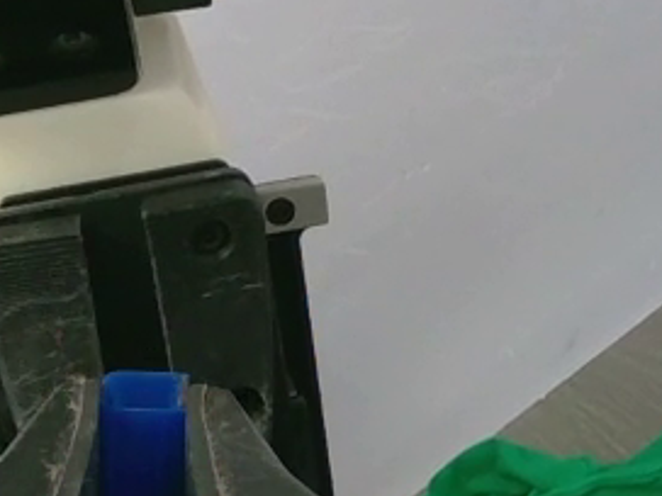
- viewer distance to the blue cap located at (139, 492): 0.128 m.
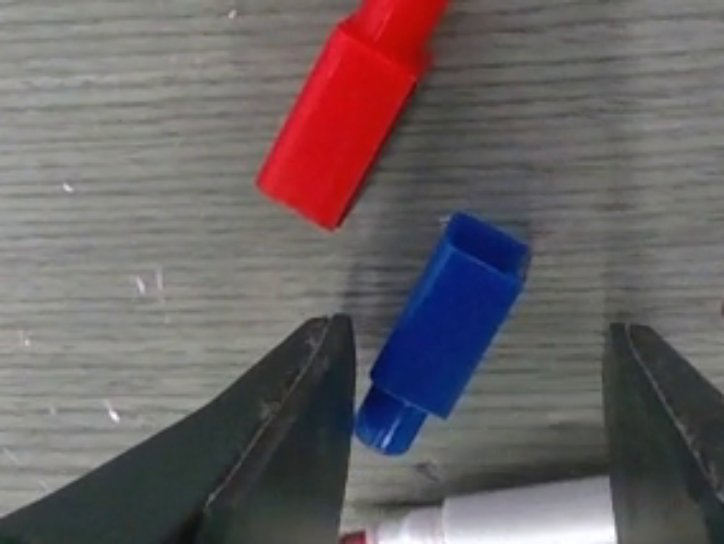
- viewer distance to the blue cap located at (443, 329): 0.142 m.
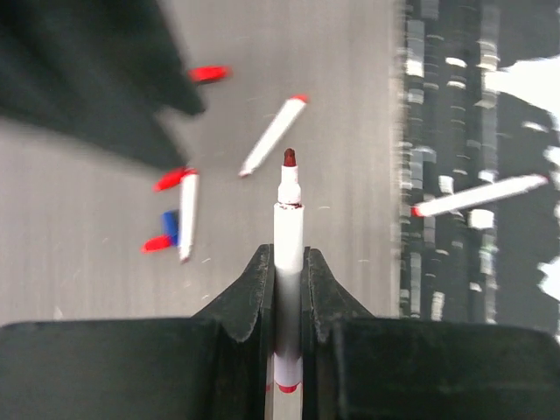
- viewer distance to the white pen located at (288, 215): 0.107 m.
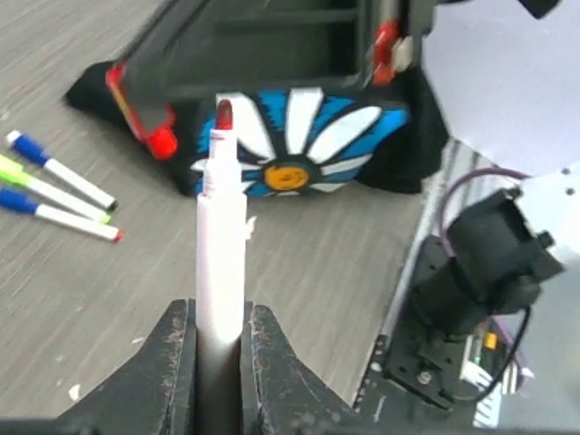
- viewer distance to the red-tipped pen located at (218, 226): 0.114 m.
